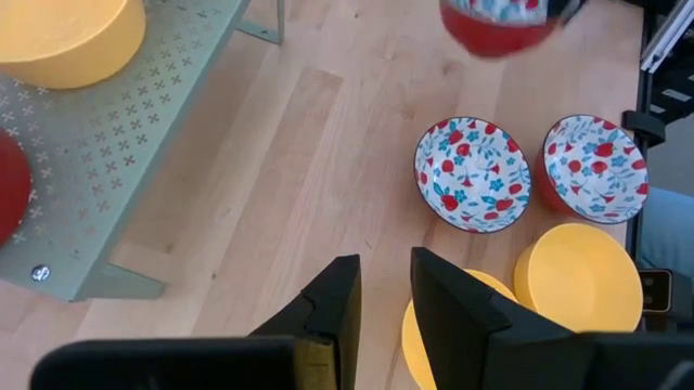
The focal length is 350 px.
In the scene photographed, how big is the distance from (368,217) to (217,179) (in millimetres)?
157

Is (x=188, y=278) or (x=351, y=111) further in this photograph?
(x=351, y=111)

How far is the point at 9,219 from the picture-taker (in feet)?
0.621

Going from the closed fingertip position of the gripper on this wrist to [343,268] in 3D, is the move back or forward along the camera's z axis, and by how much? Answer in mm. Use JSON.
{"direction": "back", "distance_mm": 20}

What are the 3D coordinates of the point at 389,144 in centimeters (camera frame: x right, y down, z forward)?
(4.4, -6.0, 38.9)

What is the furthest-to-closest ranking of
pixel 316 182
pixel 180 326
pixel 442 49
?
pixel 442 49 > pixel 316 182 > pixel 180 326

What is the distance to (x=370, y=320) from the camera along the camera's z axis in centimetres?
33.5

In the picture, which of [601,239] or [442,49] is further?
[442,49]

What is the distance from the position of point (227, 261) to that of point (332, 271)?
0.894 ft

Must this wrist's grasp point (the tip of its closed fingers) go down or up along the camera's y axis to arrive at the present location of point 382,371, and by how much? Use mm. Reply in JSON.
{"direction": "down", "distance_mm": 141}

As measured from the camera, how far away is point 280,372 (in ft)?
0.118

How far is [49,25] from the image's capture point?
193 millimetres

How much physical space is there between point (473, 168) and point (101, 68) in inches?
13.02

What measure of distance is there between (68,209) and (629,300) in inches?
18.28

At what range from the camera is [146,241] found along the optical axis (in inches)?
12.93

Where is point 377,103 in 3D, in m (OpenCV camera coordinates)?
(0.032, -0.109, 0.401)

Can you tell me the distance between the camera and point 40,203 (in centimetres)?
20.3

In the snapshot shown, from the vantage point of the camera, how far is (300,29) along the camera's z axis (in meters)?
0.413

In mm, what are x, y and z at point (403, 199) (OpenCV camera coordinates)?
(57, 1, 374)

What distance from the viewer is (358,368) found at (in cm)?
32.2

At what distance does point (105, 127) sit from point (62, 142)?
0.085 ft

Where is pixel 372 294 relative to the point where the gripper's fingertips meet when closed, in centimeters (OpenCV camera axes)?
(1.2, 7.4, 23.3)

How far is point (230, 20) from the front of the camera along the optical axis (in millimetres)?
254

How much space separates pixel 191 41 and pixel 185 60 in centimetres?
1.5

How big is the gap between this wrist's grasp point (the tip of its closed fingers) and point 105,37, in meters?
0.206

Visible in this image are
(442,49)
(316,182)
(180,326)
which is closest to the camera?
(180,326)
